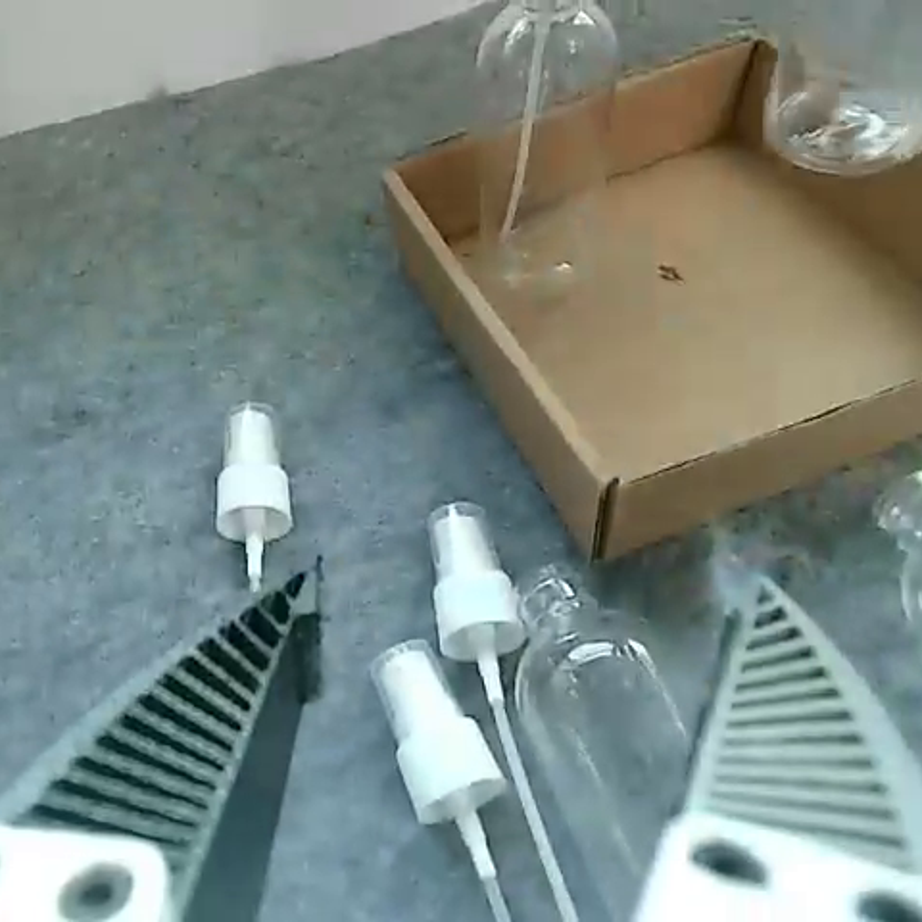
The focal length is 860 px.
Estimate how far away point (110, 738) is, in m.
0.095
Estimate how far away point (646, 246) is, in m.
0.320
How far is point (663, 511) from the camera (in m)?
0.234
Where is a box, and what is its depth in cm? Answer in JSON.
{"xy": [763, 335], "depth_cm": 28.8}
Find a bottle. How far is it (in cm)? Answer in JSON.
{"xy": [546, 58], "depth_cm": 25.1}
